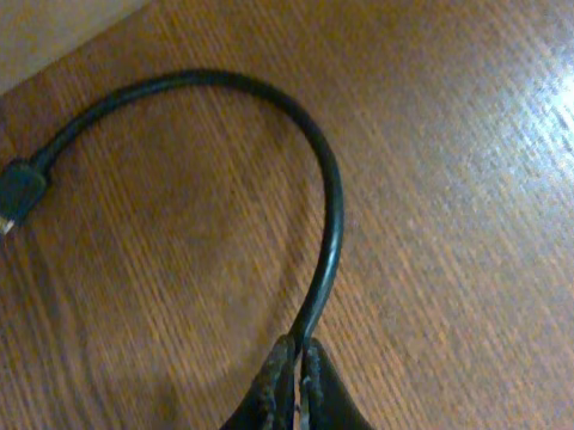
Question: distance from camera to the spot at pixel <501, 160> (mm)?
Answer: 126 millimeters

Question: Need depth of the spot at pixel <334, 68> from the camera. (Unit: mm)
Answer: 143 millimeters

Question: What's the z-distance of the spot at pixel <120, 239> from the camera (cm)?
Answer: 15.0 centimeters

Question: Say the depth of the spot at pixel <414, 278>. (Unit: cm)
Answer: 12.8 centimeters

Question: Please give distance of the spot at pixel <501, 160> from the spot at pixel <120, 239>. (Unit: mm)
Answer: 139 millimeters

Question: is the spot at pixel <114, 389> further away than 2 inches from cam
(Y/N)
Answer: Y

